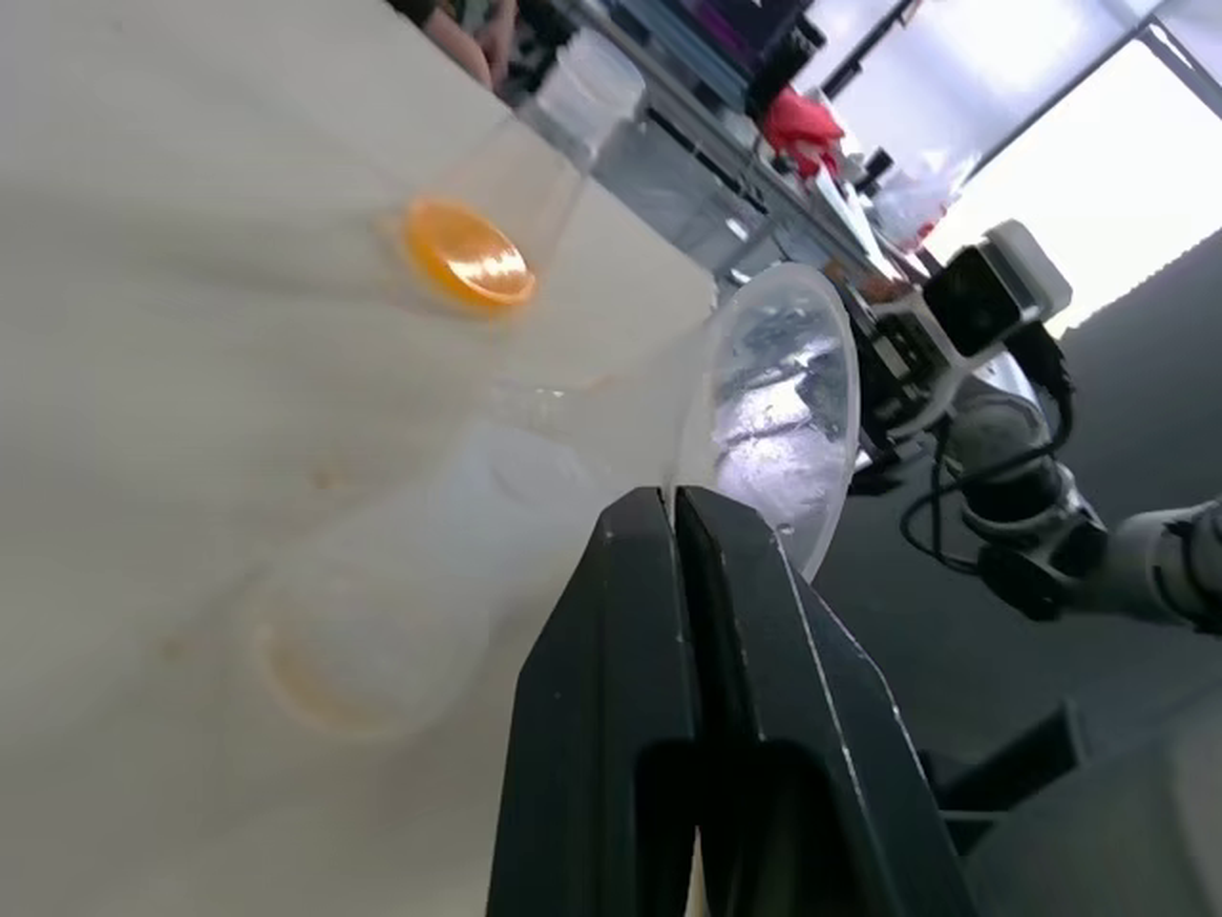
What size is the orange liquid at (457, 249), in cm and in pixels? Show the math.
Physical span ~ 9.3 cm
Edge pixels: (409, 207), (520, 304)
Span in pixels = sqrt((520 - 409)**2 + (304 - 207)**2) = 147 px
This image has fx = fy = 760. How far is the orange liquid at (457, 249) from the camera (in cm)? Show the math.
Distance = focal length * physical span / span in pixels = 760 * 9.3 / 147 = 48.1 cm
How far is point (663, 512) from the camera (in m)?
0.082
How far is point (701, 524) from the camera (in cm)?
7.9
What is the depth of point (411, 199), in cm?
48.5
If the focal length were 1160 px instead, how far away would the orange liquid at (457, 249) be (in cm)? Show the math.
Distance = focal length * physical span / span in pixels = 1160 * 9.3 / 147 = 73.4 cm
